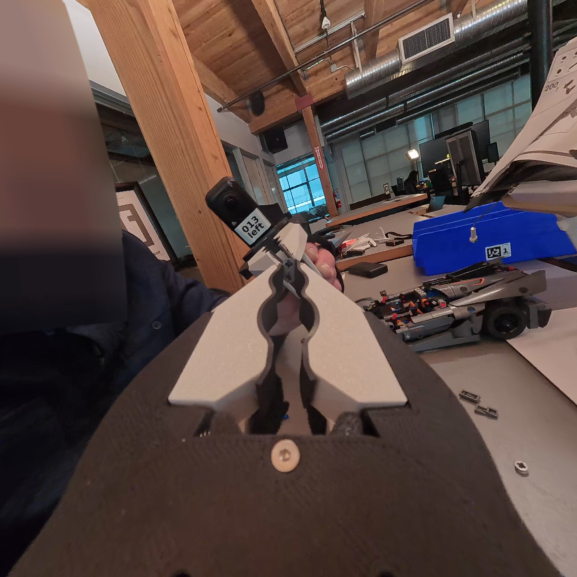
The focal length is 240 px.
How far from the camera would you say the spot at (399,94) is (m)? Answer in JSON.
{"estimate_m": 4.80}
Who's closer to the camera, the spot at (140,171) or the spot at (117,134)? Answer in JSON.
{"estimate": "spot at (117,134)"}
What's the as-the-crow-flies distance from the spot at (399,94) to the spot at (555,99) (m)? Answer in JSON.
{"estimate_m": 6.06}
Judging from the image, how far is the spot at (232,278) from the spot at (140,171) (m)? Answer in JSON.
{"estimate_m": 3.51}
How far do you reckon the spot at (117,134) is from the spot at (564,42) (m)? Answer in JSON.
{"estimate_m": 7.00}
